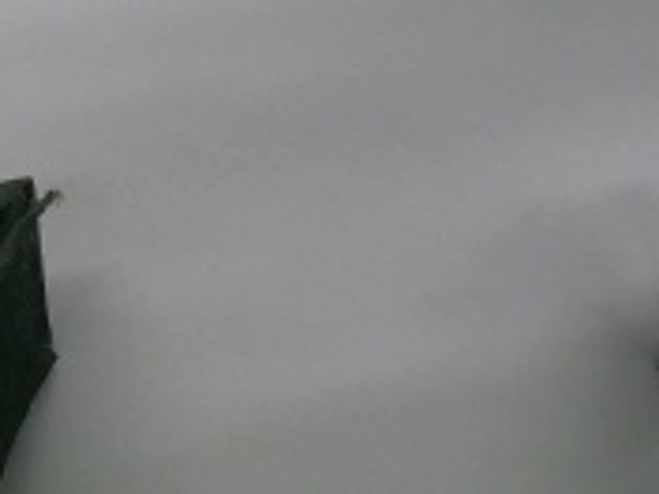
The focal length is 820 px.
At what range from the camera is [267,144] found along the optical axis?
115 mm

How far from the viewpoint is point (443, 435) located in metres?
0.10

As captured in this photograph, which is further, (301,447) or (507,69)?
(507,69)

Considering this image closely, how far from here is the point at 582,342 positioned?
104 mm

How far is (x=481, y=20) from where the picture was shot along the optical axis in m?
0.13

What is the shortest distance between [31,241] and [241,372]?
0.101 ft

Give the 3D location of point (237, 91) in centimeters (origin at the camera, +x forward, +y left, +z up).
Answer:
(11.8, 1.4, 2.3)

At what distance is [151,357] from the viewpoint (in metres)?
0.10

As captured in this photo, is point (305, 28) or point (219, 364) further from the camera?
point (305, 28)

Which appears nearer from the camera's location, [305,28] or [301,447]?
[301,447]

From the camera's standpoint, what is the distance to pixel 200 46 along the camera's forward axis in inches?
4.79

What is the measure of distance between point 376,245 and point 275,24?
0.132ft

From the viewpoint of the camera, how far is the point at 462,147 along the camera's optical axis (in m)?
0.12

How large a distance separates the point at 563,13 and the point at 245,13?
49 mm

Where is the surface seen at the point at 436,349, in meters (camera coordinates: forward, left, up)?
(0.095, -0.012, -0.012)

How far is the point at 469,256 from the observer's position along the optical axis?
0.355 feet

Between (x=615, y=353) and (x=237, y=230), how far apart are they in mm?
50

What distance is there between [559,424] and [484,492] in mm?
12

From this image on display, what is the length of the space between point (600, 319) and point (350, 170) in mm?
38

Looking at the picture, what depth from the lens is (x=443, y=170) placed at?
11.4 centimetres

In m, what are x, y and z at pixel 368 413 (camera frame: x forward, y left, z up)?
(0.090, -0.004, -0.018)
